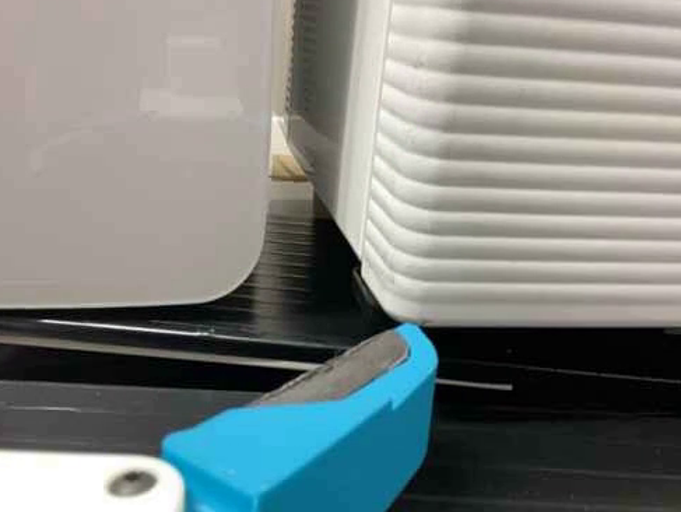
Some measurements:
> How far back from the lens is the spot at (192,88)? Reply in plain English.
Maybe 241 mm.
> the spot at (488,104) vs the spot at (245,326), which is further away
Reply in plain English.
The spot at (245,326).
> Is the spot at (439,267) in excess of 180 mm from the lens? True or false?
True
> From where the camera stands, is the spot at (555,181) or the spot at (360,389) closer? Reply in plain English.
The spot at (360,389) is nearer.
